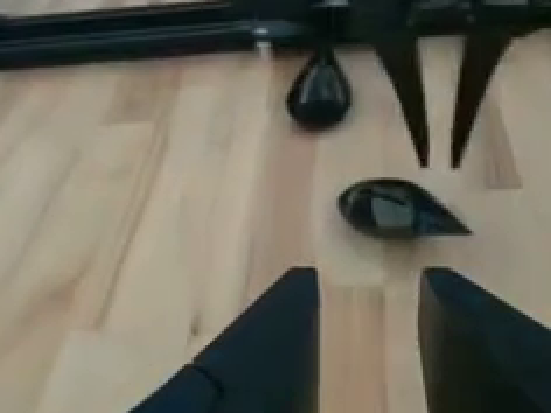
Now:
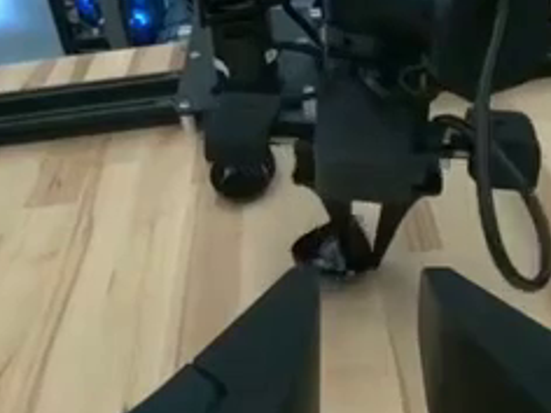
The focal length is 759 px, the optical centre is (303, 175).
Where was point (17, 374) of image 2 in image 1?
[91, 282]
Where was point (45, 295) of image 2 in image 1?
[120, 208]
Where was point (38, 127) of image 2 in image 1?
[116, 46]
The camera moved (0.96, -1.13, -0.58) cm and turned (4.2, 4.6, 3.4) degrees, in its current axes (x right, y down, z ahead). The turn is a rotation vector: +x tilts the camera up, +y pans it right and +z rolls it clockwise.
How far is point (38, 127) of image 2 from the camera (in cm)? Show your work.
Same point in image 1: (116, 46)
Lens distortion: small
Corrected for the turn = (116, 46) rotated by (-4.2, -4.6, -3.4) degrees = (46, 114)
Disparity in y = 114 - 127 = -13 px
Pixels from centre = 114 - 175 = -61 px
Depth = (focal length * move down - pixels from centre * move ahead) / disparity = (759 * (-1.13) - (-61) * (-0.58)) / (-13) = (-857.67 - 35.38) / (-13) = -893.05 / (-13) = 68.7 cm
